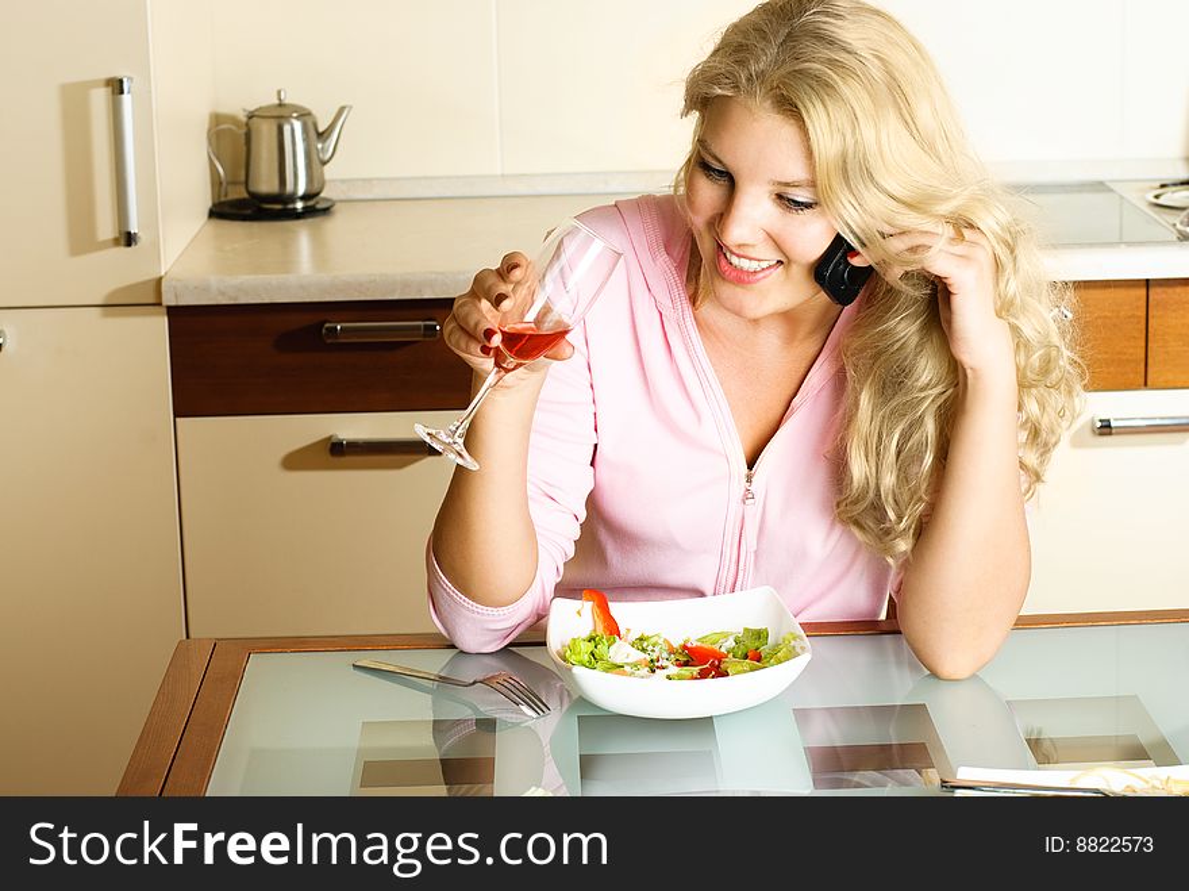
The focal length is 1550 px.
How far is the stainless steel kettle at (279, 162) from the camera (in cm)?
264.6
